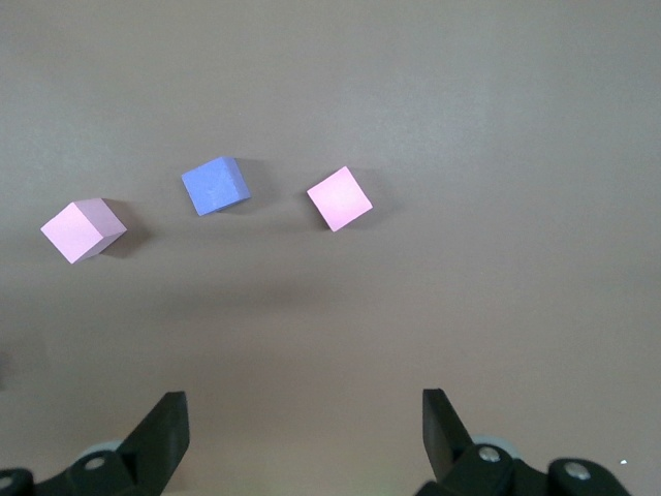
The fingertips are 16.4 inches off the table.
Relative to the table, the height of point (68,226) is 2.4 inches.
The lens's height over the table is 22.3 inches.
